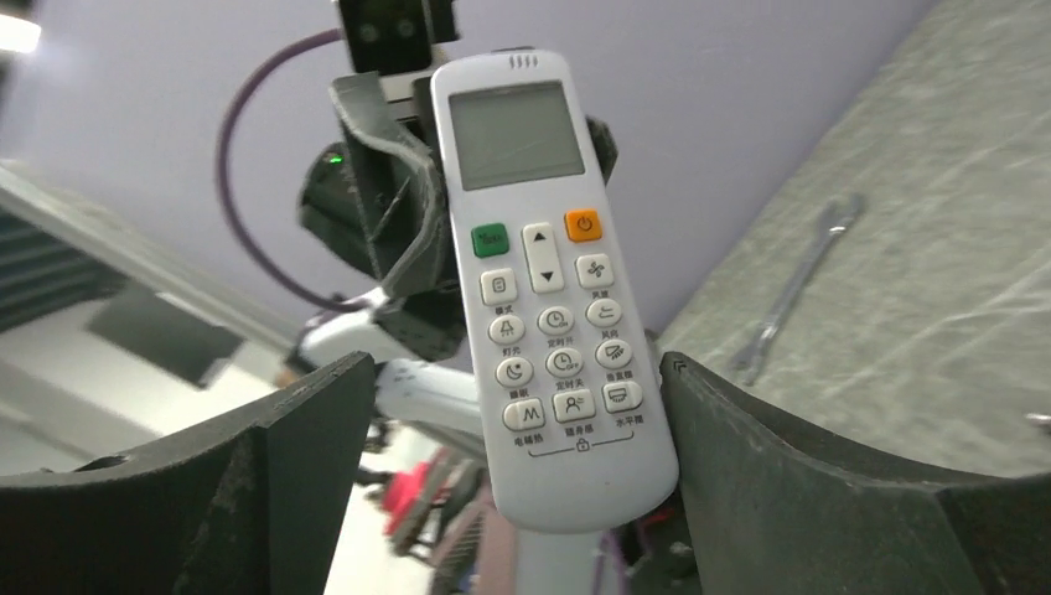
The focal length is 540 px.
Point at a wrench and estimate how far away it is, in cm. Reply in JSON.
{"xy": [837, 217], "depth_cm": 53.7}
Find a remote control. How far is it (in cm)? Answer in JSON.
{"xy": [574, 422], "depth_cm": 12.2}
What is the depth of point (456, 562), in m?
0.864
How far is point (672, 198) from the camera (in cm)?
72.3
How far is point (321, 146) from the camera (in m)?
0.686
